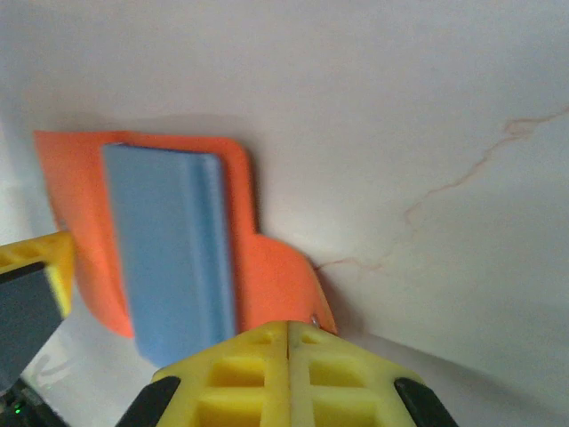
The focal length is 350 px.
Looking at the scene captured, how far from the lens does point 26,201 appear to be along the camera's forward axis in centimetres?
24.6

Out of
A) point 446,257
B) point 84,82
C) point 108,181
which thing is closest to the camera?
point 446,257

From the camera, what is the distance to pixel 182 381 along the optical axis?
0.206 ft

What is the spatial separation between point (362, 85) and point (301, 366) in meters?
0.064

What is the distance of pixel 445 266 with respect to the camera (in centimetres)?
8.2

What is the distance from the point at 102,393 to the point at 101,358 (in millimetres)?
38

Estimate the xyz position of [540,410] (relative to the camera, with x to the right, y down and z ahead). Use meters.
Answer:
(0.057, 0.044, 0.077)

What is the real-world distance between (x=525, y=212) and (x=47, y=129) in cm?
22.4

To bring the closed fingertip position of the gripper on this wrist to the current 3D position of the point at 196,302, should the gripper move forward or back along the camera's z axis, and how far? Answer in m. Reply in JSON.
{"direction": "forward", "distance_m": 0.025}

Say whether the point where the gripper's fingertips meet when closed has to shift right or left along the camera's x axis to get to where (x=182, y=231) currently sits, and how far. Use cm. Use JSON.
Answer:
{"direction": "left", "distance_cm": 3.4}

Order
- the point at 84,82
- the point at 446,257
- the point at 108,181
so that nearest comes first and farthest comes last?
1. the point at 446,257
2. the point at 108,181
3. the point at 84,82

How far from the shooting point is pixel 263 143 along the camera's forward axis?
10.5 cm

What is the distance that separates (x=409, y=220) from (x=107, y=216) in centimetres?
12.9

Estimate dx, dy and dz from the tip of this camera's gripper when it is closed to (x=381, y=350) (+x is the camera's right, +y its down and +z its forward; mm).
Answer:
(27, 5, 4)

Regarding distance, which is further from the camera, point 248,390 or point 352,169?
point 352,169

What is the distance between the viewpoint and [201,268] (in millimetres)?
113

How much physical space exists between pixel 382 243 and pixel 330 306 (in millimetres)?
28

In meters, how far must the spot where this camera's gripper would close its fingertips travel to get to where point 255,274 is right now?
0.026

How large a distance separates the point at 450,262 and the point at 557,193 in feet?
0.083

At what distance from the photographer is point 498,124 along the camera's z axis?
2.69 inches

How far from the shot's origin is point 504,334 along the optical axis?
7.8 cm

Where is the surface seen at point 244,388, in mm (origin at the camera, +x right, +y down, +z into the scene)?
(-7, 31, 61)

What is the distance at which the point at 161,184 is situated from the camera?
115mm

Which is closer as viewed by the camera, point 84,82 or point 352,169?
point 352,169

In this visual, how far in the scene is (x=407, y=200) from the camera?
0.273 feet

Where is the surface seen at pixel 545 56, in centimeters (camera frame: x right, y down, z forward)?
(4.7, -2.8, 6.2)

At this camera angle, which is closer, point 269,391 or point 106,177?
point 269,391
